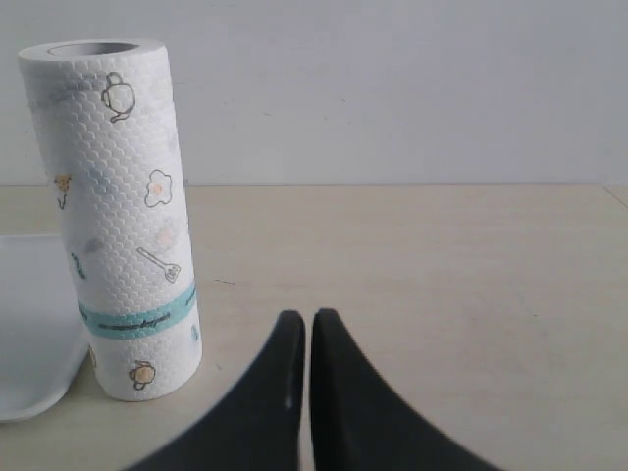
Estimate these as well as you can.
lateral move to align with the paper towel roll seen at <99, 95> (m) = left by 0.114
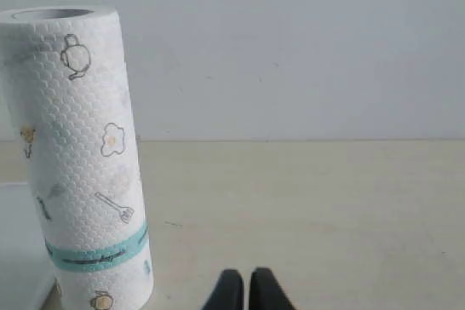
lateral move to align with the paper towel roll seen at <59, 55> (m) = left by 0.114
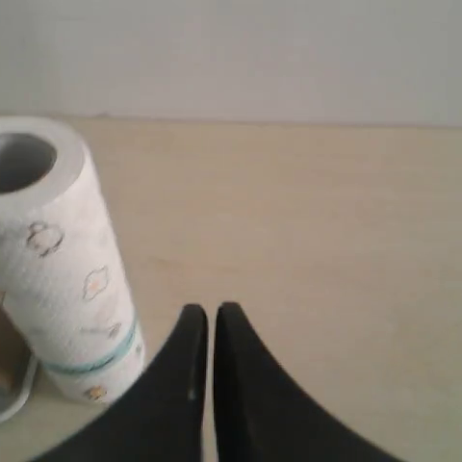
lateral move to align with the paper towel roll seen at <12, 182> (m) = left by 0.116
